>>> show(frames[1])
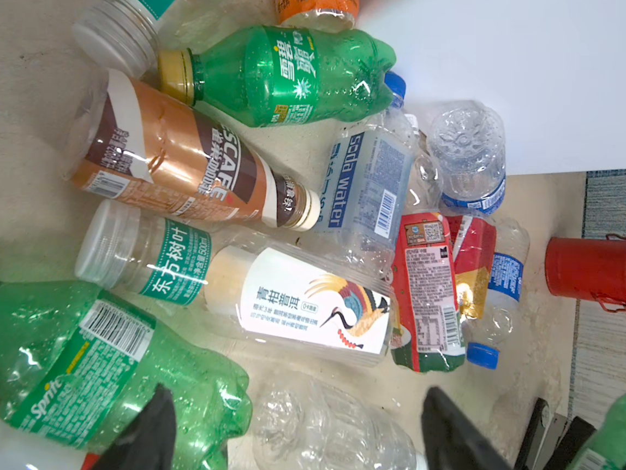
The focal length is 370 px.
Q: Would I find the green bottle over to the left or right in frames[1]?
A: left
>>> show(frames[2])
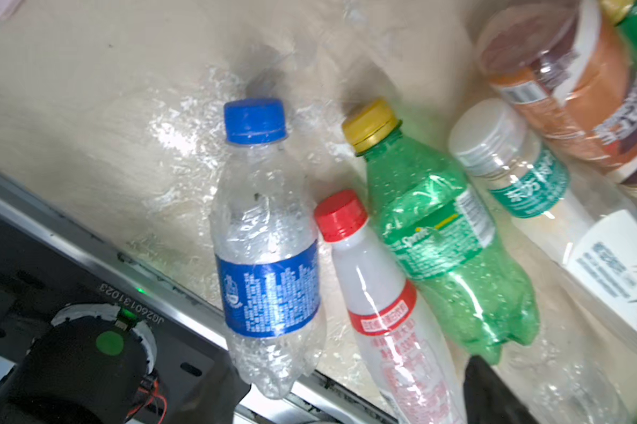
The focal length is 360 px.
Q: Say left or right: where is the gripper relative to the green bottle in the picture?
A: left
